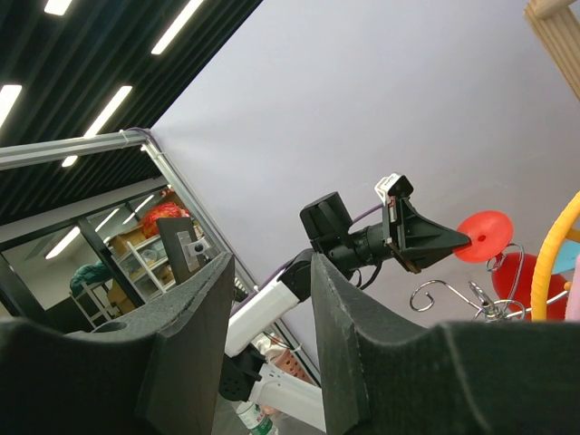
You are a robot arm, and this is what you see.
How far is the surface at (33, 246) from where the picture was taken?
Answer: 4.10 m
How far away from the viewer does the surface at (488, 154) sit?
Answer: 0.70 m
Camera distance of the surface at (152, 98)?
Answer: 3.50 m
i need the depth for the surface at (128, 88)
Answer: 3.07 m
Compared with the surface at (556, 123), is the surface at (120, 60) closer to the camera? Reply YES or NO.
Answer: NO
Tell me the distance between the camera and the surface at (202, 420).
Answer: 0.09 m
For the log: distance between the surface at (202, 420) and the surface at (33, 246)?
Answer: 4.99 m
